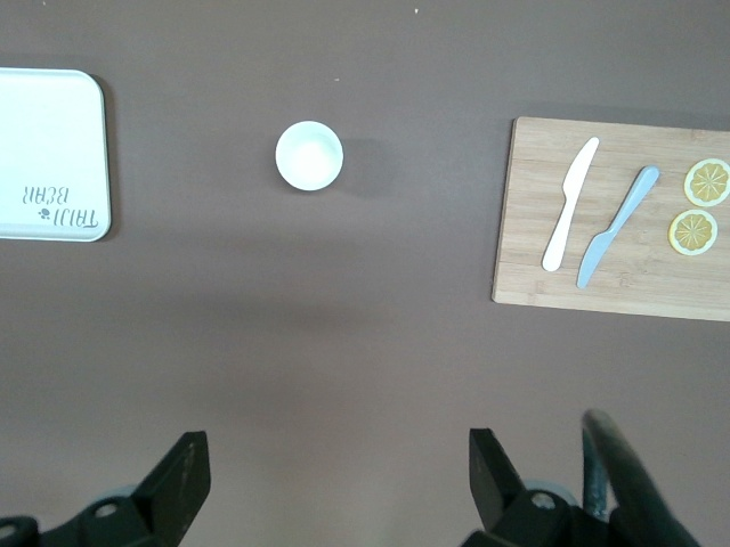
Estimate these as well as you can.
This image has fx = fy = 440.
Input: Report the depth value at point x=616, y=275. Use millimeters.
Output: 571 millimetres
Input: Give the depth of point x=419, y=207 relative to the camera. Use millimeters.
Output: 582 millimetres
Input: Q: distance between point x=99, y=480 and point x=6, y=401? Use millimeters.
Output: 181 millimetres
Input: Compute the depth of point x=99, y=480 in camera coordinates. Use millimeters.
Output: 669 millimetres
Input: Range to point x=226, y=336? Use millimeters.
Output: 621 millimetres
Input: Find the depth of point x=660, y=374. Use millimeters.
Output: 605 millimetres
